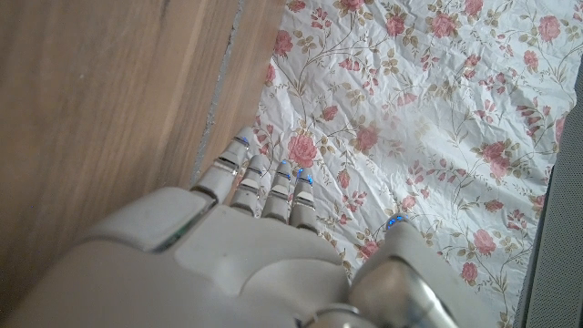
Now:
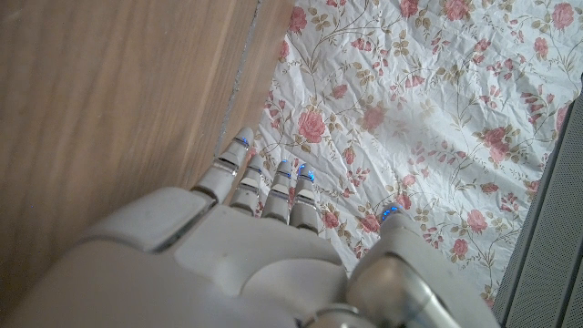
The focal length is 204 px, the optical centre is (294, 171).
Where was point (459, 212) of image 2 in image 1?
[465, 234]
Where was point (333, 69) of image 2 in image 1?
[322, 91]
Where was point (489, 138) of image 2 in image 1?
[488, 154]
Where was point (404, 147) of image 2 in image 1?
[400, 167]
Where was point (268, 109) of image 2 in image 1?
[255, 135]
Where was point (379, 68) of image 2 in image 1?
[369, 88]
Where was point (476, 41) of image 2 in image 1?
[466, 57]
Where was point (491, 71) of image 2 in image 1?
[483, 86]
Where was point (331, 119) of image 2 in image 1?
[322, 142]
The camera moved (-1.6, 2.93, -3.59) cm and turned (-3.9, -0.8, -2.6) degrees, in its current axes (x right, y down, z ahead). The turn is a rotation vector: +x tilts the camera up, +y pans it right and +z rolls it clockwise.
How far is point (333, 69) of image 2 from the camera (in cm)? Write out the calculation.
In image 1: (322, 91)
Lens distortion: small, but non-square pixels can throw off triangulation
Depth: about 55.0 cm
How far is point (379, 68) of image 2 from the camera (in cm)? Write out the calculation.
In image 1: (369, 88)
Lens distortion: small, but non-square pixels can throw off triangulation
Depth: about 54.9 cm
